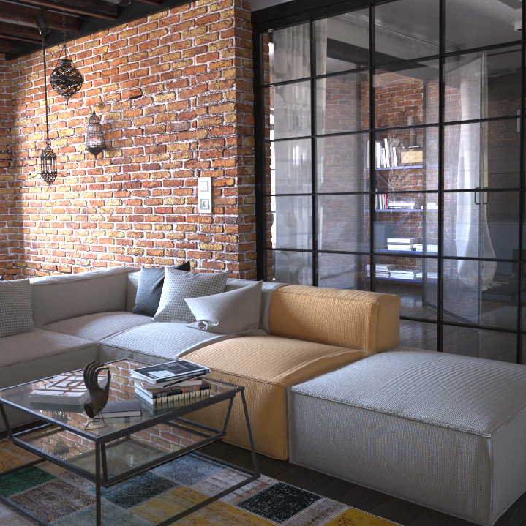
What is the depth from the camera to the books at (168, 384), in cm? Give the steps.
Opposite edges: (130, 379), (205, 380)
Actual span across the view ~ 30.3 cm
Span in the image = sqrt((205 - 130)**2 + (380 - 379)**2) = 75 px
Focal length ~ 650 px
Distance from the camera = focal length * actual span / span in the image = 650 * 30.3 / 75 = 262.6 cm
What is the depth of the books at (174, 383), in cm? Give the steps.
Opposite edges: (142, 386), (203, 381)
Actual span across the view ~ 25.1 cm
Span in the image = sqrt((203 - 142)**2 + (386 - 381)**2) = 61 px
Distance from the camera = focal length * actual span / span in the image = 650 * 25.1 / 61 = 267.5 cm
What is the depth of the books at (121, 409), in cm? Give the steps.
Opposite edges: (101, 411), (141, 408)
Actual span across the view ~ 15.2 cm
Span in the image = sqrt((141 - 101)**2 + (411 - 408)**2) = 40 px
Distance from the camera = focal length * actual span / span in the image = 650 * 15.2 / 40 = 247.0 cm
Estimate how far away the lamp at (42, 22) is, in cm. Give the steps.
Opposite edges: (37, 14), (46, 35)
Actual span across the view ~ 18.3 cm
Span in the image = sqrt((46 - 37)**2 + (35 - 14)**2) = 23 px
Distance from the camera = focal length * actual span / span in the image = 650 * 18.3 / 23 = 517.2 cm
